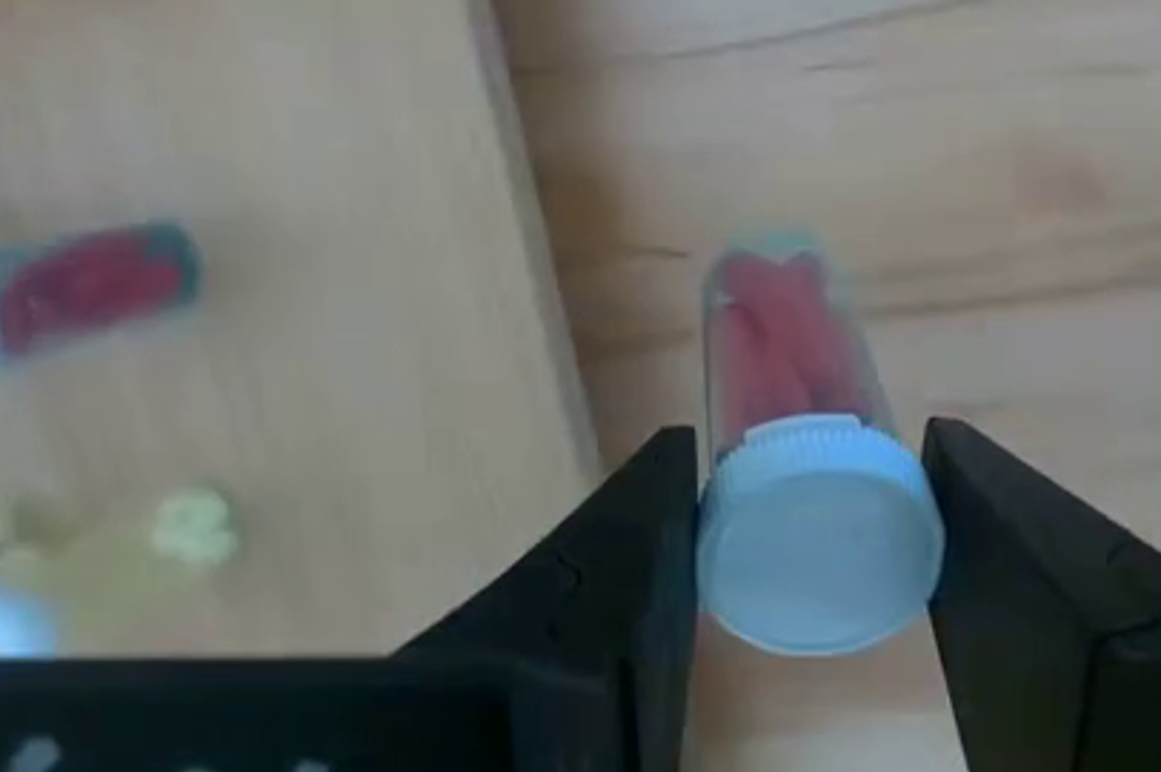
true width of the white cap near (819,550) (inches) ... 0.9
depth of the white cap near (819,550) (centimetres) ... 8.9
